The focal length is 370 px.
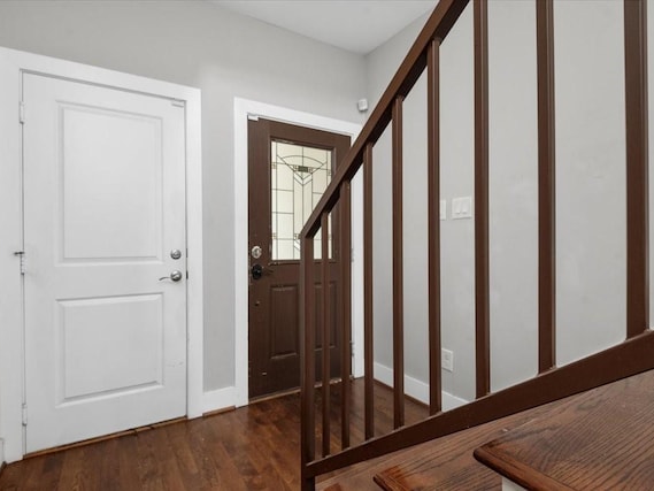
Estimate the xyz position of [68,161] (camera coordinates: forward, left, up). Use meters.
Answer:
(1.91, 1.38, 0.45)

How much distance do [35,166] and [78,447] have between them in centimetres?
148

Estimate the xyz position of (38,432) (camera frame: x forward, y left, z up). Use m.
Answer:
(1.82, 1.48, -0.96)

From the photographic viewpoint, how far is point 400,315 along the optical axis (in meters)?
1.00

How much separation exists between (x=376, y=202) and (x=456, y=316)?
43.5 inches

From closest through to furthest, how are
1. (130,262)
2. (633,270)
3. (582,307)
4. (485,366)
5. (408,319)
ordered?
(633,270), (485,366), (582,307), (130,262), (408,319)

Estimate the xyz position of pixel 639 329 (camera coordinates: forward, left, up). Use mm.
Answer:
(514, -421, -113)

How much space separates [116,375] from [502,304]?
219cm

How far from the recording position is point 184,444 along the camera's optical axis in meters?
1.93

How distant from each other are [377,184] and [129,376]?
2.17 m

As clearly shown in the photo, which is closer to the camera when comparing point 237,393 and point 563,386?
point 563,386

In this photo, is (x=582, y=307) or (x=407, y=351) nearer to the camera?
(x=582, y=307)

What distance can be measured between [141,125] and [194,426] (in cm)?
178

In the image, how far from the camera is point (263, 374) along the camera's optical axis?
253 cm

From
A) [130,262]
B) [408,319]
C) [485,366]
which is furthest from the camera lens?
[408,319]

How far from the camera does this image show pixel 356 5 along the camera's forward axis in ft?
7.93

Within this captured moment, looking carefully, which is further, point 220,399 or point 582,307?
point 220,399

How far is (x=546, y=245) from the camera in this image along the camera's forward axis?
24.7 inches

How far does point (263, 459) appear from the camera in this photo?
182cm

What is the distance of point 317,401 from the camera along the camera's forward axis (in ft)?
8.18

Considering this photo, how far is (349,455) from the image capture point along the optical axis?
115cm

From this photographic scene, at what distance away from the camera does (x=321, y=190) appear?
9.27 feet

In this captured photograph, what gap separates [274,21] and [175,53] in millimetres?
751
